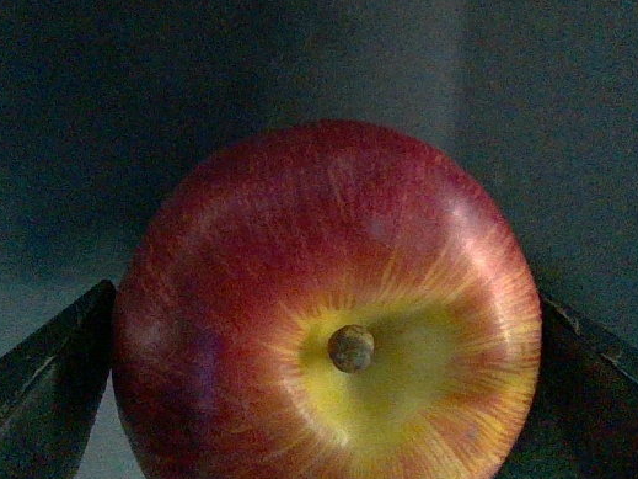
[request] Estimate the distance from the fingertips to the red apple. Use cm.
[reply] 2.8
